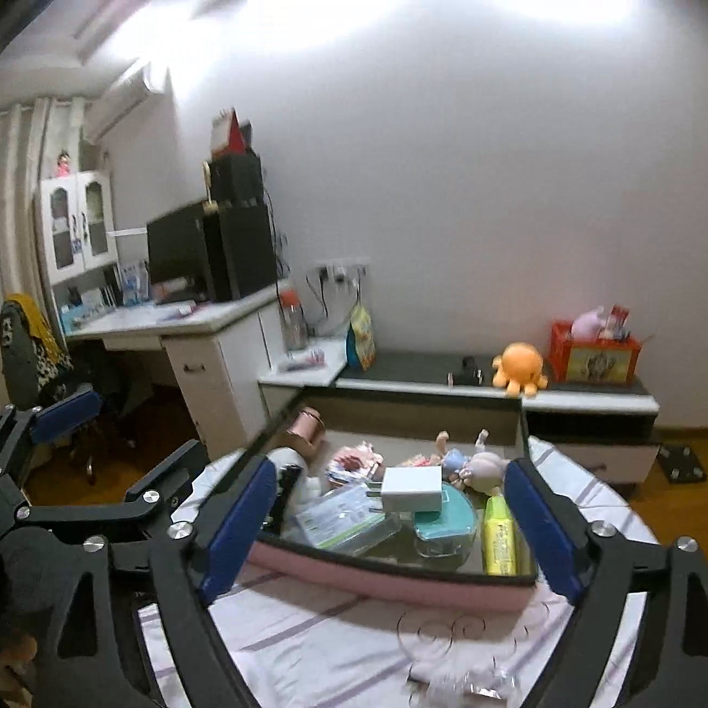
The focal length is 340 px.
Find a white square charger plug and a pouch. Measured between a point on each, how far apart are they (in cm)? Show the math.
White square charger plug: at (413, 489), depth ≈ 25.6 cm
Pouch: at (341, 515), depth ≈ 26.6 cm
Offset in the image plane ≈ 6.6 cm
Depth offset = 26.6 - 25.6 = 1.0 cm
Total distance = √(offset in the image plane² + depth offset²) = √(6.6² + 1.0²) = 6.7 cm
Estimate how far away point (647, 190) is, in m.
0.857
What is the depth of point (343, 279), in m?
1.335
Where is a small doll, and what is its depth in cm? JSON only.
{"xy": [472, 463], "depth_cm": 30.5}
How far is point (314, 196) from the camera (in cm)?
121.8
